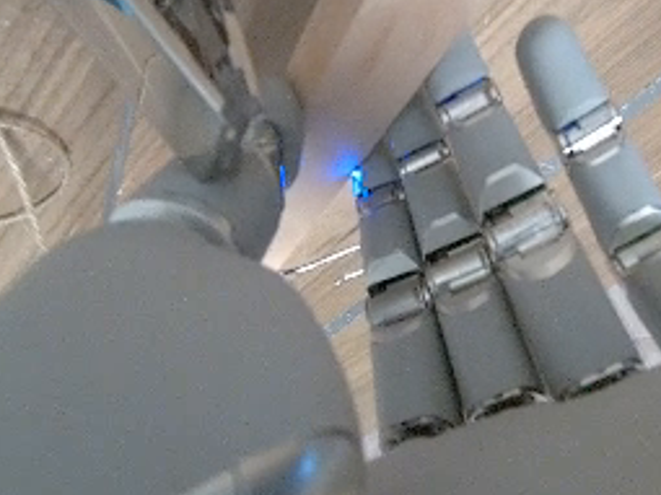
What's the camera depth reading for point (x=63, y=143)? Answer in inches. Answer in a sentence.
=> It's about 8.3 in away.
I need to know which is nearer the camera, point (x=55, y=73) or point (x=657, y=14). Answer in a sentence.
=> Point (x=55, y=73) sits closer.
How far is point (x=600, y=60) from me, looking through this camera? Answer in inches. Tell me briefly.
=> 10.0 in from the camera.
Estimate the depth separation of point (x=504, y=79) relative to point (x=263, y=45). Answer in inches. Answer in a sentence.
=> I'd say 1.9 in.
